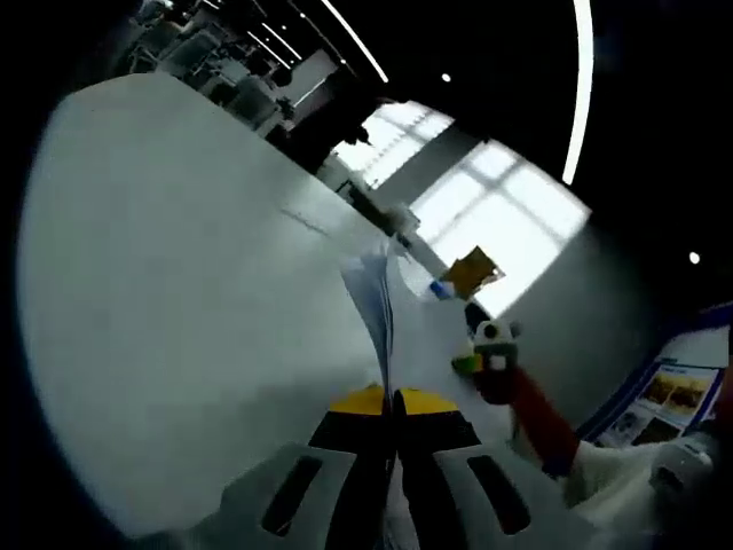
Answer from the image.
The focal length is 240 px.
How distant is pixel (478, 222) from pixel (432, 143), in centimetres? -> Around 150cm, point to point.
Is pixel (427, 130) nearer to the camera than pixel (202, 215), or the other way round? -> Pretty sure it's pixel (202, 215).
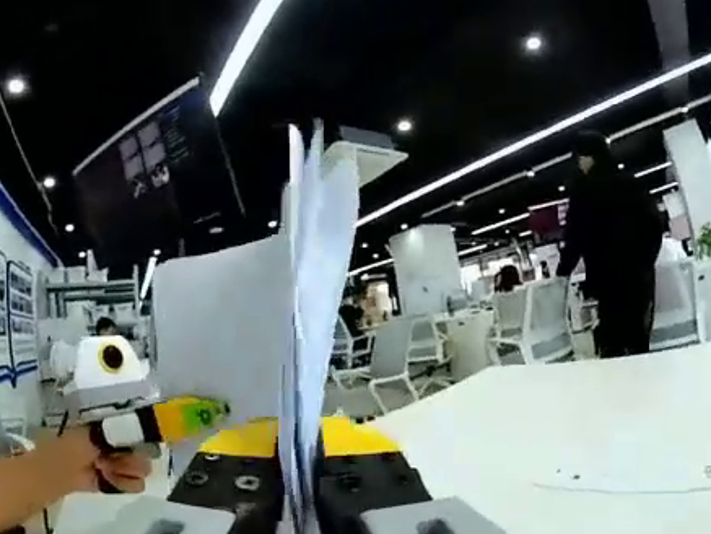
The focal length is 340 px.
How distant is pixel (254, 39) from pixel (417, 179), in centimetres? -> Around 367cm, point to point.
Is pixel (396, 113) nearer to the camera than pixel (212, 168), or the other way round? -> Pretty sure it's pixel (212, 168).
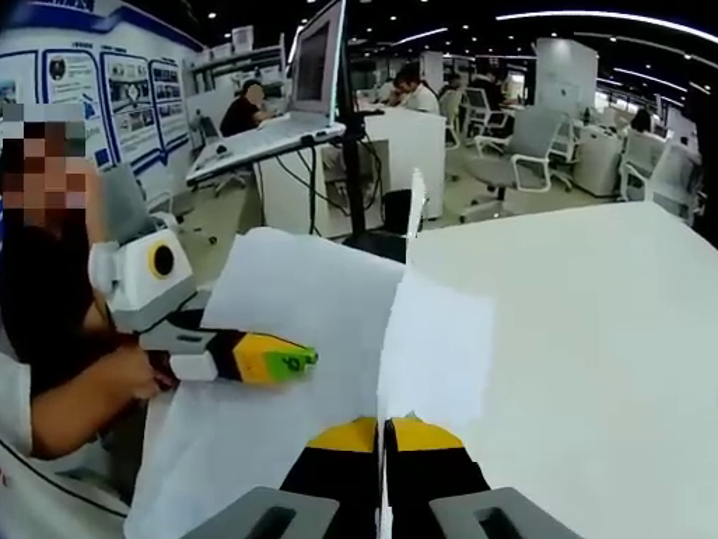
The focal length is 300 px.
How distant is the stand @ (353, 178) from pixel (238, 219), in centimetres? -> Around 208cm, point to point.
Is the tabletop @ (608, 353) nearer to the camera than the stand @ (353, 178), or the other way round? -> Pretty sure it's the tabletop.
